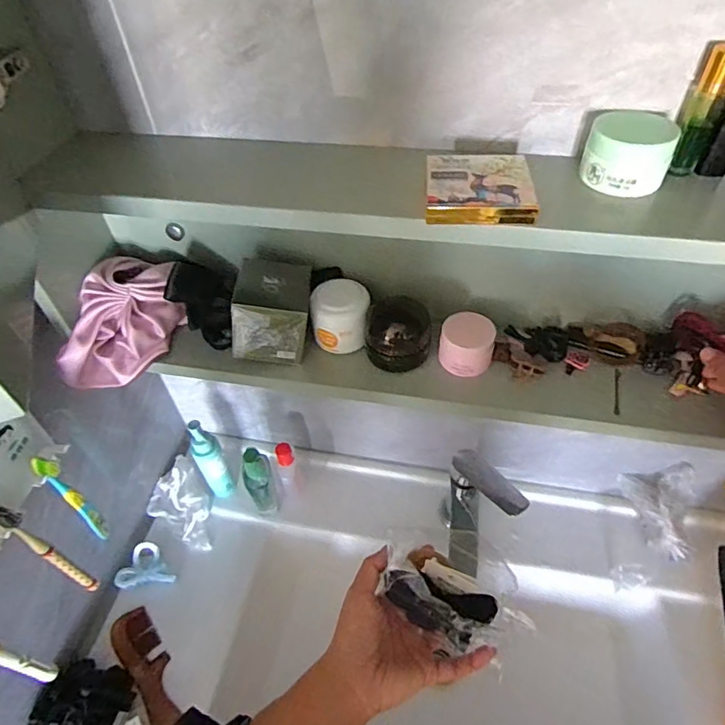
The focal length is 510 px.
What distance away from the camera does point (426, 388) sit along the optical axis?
515 millimetres

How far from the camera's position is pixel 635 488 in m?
0.686

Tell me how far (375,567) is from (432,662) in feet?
0.281

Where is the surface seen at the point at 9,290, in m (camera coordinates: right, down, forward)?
(-0.322, -0.066, 0.465)

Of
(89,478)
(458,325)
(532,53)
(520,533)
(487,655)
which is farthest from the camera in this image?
(520,533)

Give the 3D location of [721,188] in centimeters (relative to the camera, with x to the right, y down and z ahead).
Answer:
(27.9, -13.5, 39.6)

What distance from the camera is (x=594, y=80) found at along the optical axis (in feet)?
1.209

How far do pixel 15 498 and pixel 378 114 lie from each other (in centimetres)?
44.5

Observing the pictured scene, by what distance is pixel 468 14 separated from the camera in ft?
1.166

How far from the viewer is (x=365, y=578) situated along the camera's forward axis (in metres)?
0.425

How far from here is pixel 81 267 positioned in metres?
0.519

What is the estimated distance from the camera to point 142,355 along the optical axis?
51.1cm

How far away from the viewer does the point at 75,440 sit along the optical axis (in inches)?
24.08

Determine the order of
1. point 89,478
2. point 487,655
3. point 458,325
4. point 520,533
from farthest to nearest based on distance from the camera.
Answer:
point 520,533 → point 89,478 → point 458,325 → point 487,655

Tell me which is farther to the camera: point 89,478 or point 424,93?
point 89,478

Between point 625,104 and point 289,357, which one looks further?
point 289,357

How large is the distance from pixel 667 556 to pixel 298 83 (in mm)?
678

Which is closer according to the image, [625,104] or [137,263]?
[625,104]

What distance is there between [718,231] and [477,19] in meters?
0.255

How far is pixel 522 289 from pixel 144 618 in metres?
0.623

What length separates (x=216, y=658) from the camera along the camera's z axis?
64.6 cm

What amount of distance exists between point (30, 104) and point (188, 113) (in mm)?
130

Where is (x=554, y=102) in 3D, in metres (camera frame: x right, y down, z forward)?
(0.145, -0.196, 0.384)
